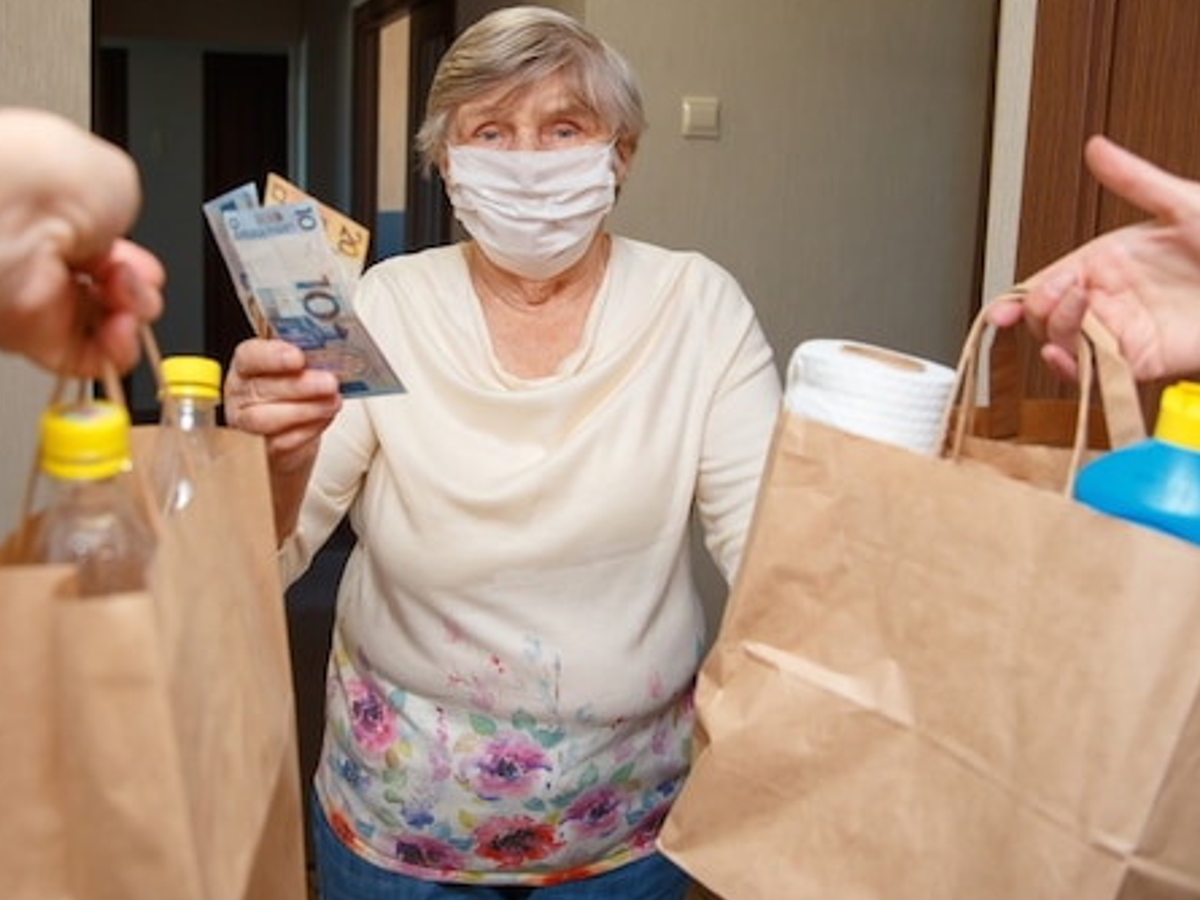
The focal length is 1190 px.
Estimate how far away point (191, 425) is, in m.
0.709
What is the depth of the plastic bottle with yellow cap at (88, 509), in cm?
54.2
